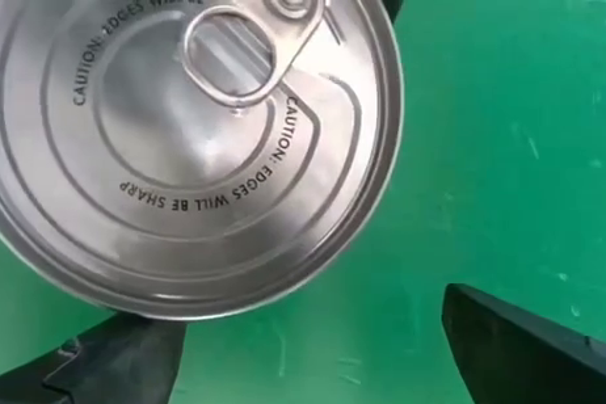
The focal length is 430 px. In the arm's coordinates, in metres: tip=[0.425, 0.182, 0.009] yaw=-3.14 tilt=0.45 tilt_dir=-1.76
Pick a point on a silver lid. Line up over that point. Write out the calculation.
Silver lid: pixel (175, 201)
Where the gripper would land: (317, 303)
Offset right in the picture ~ -0.036 m
Offset up in the picture ~ 0.024 m
Picture right, in the arm's axes = (cos(yaw), sin(yaw)) = (cos(-3.14), sin(-3.14)) = (-1.000, -0.002)
Picture up, in the arm's axes = (-sin(yaw), cos(yaw)) = (0.002, -1.000)
Move = offset right * picture right + offset up * picture up = -0.036 * (-1.000, -0.002) + 0.024 * (0.002, -1.000) = (0.036, -0.024) m
Goal = tip + move = (0.425, 0.182) + (0.036, -0.024) = (0.461, 0.158) m
Length of the move = sqrt(0.036**2 + (-0.024)**2) = 0.043 m
Lined up before the move (within 0.02 m)? 0.043 >= 0.02, so no
